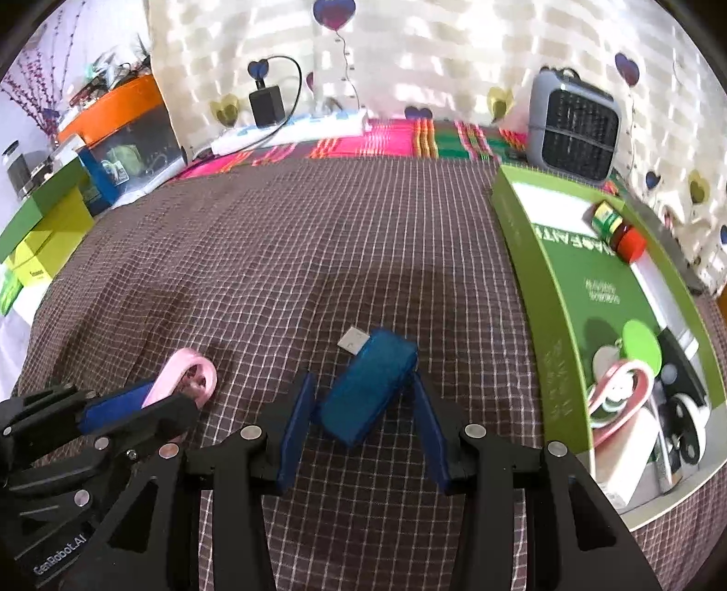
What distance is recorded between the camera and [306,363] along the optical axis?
5.24 inches

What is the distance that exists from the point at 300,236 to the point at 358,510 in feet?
0.577

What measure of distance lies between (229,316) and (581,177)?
0.370 meters

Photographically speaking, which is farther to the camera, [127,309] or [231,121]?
[231,121]

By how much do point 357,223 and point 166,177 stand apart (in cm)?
42.5

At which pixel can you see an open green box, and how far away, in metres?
[523, 255], 0.147 metres

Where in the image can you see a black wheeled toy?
(685, 412)

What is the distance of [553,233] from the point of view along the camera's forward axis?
0.598 feet

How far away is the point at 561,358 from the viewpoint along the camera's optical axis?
0.312ft

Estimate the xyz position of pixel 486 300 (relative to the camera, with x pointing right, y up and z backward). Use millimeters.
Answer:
(69, -3, -150)

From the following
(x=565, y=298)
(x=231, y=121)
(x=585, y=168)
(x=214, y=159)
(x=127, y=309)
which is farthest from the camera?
(x=231, y=121)

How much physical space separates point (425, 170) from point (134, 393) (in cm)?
29.0

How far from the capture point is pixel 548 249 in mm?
171

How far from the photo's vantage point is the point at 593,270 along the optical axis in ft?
0.514

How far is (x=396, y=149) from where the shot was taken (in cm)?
30.3

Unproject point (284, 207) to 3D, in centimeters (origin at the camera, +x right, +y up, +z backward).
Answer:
(-6.8, 7.7, -23.1)

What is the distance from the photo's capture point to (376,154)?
0.293m

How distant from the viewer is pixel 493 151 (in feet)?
1.001

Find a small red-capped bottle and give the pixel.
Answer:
(620, 227)

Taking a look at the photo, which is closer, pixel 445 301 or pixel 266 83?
pixel 445 301
